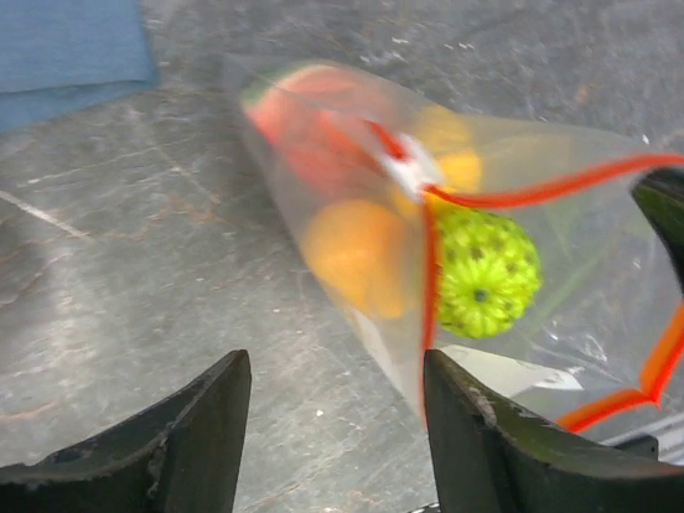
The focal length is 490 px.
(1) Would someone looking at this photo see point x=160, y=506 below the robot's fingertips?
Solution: yes
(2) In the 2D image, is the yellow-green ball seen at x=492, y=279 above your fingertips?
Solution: yes
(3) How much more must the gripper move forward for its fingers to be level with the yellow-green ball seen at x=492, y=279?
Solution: 9.7 cm
